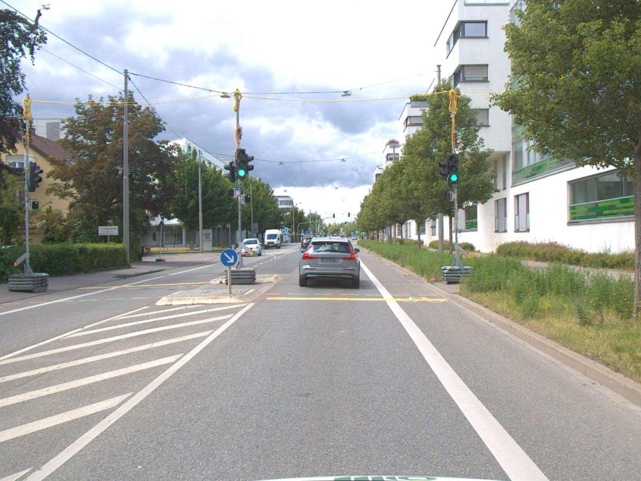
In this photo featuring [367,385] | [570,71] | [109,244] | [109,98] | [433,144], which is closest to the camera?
[367,385]

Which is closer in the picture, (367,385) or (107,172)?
(367,385)

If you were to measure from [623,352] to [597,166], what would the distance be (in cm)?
491

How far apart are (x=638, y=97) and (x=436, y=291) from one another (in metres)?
10.1

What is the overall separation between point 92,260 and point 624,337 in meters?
26.6

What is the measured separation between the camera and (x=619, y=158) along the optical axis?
10240mm

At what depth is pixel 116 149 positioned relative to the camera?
38875 millimetres

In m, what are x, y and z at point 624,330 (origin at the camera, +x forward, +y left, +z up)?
(8.94, -4.29, -1.21)

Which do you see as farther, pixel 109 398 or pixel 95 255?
pixel 95 255

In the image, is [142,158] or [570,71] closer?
[570,71]

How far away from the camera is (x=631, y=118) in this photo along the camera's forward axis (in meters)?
10.00

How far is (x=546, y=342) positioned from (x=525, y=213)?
109ft

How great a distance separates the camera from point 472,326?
36.7 feet

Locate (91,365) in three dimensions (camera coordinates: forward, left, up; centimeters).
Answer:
(793, 275, -143)

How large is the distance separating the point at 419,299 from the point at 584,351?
8253 mm

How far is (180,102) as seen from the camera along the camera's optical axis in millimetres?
21119

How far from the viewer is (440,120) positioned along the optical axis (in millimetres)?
26986

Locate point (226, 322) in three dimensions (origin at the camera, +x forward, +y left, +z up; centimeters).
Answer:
(1176, 168, -140)

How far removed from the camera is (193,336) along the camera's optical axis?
33.3 feet

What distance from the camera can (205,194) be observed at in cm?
7021

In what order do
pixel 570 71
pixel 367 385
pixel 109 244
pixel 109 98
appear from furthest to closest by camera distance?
pixel 109 98
pixel 109 244
pixel 570 71
pixel 367 385

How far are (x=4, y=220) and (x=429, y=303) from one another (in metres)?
38.3

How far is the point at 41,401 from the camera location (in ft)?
20.5
